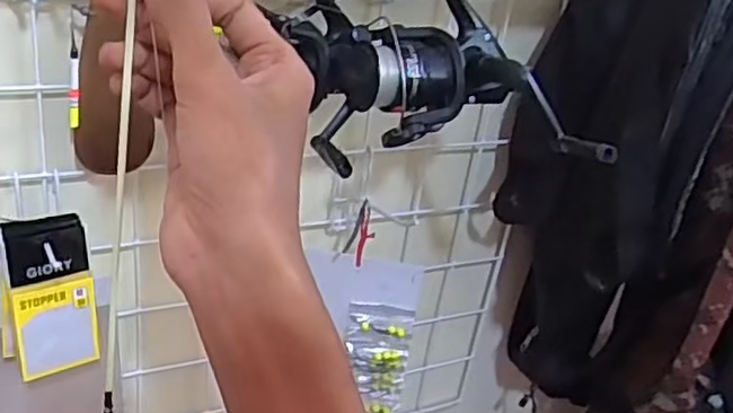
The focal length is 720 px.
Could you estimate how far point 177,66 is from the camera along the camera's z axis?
0.878ft

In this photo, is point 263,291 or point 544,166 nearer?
point 263,291

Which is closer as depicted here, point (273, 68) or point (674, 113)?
point (273, 68)

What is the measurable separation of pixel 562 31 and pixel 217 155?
38.2 centimetres

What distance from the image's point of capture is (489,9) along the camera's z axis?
563mm

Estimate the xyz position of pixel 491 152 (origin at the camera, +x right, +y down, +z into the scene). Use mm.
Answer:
(103, -45, 625)

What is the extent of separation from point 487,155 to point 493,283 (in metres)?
0.139

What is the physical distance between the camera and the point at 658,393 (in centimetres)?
61.8

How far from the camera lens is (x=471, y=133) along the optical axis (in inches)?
23.91

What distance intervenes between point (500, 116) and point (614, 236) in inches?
5.84

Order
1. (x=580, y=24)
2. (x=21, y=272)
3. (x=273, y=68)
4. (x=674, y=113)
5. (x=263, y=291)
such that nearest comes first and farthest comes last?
(x=263, y=291) → (x=273, y=68) → (x=21, y=272) → (x=674, y=113) → (x=580, y=24)

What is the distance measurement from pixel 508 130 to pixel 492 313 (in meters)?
0.197

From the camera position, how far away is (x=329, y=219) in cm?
57.8

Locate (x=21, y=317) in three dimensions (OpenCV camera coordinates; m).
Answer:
(-0.213, 0.069, 0.428)

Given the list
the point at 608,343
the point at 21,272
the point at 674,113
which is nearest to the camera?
the point at 21,272

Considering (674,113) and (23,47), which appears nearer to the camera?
(23,47)

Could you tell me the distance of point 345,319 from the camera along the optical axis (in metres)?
0.582

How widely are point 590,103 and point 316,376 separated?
1.157 feet

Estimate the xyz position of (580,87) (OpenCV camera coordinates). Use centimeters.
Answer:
(15.3, -8.6, 54.8)

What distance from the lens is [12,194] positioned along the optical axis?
455 mm

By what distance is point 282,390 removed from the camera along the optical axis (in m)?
0.266

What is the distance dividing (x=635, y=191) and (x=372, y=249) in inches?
8.31

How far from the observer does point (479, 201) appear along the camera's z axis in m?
0.643
